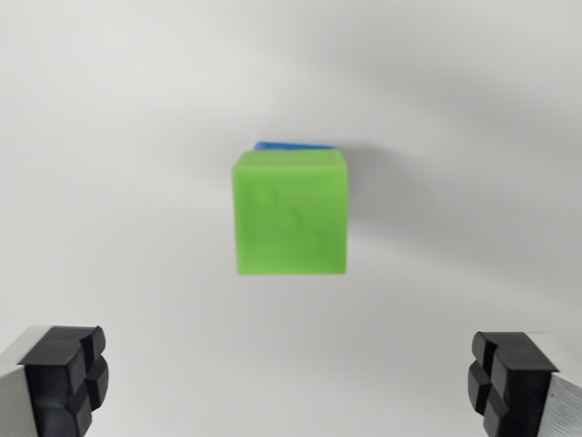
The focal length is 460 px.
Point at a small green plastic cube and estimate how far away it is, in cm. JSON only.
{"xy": [289, 191], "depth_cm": 21.3}
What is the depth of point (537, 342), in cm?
10.7
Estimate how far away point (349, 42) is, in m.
0.292
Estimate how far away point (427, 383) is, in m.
0.365
